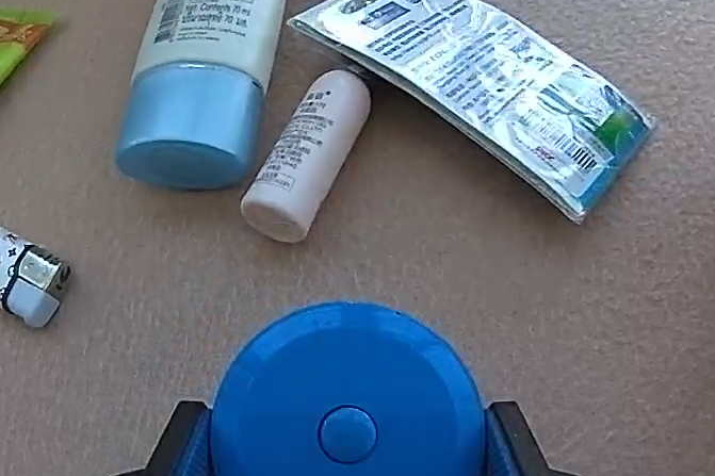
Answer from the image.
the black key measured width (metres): black key not found
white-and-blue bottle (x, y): (209, 53)
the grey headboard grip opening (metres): no grey headboard in view
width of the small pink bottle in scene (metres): 0.020
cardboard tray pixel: not in the image
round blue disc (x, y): (347, 431)
